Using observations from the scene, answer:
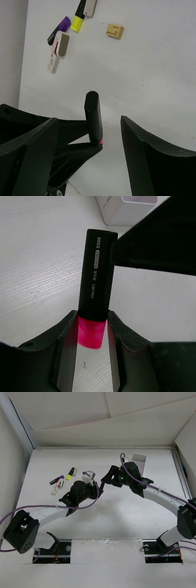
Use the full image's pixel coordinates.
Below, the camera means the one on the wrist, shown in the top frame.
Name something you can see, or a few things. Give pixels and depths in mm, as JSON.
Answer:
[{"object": "white-and-pink stick", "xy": [58, 51], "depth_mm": 424}, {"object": "small tan eraser block", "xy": [114, 31], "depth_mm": 316}, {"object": "yellow highlighter", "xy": [78, 20], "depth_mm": 385}, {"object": "purple highlighter", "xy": [64, 24], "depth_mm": 419}, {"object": "black cap", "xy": [94, 109], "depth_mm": 145}]

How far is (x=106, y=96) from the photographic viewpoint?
1.152 ft

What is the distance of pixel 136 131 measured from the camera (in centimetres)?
10.3

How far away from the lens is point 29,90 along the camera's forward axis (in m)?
0.601

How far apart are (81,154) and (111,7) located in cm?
29.6

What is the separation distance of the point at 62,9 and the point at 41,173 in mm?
461

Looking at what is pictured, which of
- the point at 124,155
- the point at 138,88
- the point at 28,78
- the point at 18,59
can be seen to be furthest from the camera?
the point at 18,59

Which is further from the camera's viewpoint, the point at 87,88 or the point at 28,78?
the point at 28,78

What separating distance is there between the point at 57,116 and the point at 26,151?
0.408m

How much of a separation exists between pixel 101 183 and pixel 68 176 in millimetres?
201

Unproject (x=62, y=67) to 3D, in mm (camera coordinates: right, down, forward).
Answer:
(-100, -86, 455)

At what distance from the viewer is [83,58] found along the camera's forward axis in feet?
1.299

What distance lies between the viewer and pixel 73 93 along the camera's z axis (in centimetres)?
42.6

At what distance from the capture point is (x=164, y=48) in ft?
0.872

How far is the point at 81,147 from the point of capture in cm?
18.3

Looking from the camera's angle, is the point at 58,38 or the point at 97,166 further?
the point at 58,38

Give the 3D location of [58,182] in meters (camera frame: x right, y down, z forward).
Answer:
(-0.050, 0.106, 0.199)

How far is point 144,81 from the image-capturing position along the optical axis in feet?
0.954
